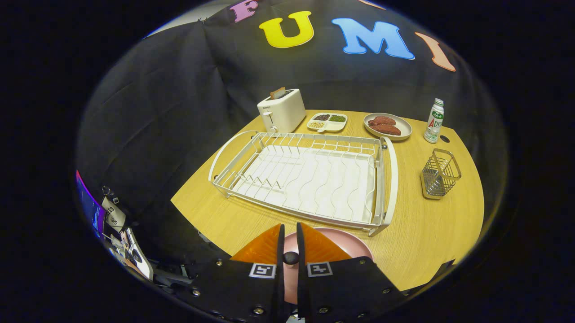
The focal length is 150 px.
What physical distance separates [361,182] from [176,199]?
616 millimetres

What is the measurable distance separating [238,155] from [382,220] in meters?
0.391

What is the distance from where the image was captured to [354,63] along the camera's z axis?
0.464 metres

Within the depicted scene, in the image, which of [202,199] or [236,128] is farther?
[236,128]

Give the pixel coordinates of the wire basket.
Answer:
(440,174)

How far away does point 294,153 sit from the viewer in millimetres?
454

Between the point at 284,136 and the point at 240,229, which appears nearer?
the point at 240,229

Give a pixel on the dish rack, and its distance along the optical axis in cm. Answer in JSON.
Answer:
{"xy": [305, 177], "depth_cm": 37.2}

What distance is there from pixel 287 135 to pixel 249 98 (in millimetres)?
651

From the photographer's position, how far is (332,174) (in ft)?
1.183

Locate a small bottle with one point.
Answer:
(435, 121)

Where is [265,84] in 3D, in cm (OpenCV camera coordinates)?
(-15.6, -56.2, 72.5)

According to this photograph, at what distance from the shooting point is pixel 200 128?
0.792m

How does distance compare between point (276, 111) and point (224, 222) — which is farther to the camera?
point (276, 111)

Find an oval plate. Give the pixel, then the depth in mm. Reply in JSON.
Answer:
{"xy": [388, 126], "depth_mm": 459}

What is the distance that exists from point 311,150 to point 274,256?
0.383 metres

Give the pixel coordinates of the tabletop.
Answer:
(431, 224)

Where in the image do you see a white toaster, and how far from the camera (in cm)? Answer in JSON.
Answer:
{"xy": [282, 111], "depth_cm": 48.7}

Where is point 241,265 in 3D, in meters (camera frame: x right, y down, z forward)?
(-0.030, 0.066, 0.064)

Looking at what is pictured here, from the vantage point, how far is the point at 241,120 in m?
1.014

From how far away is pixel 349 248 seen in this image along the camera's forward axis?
0.673 feet

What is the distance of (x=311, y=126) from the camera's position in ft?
1.858

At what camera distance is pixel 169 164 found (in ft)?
2.229
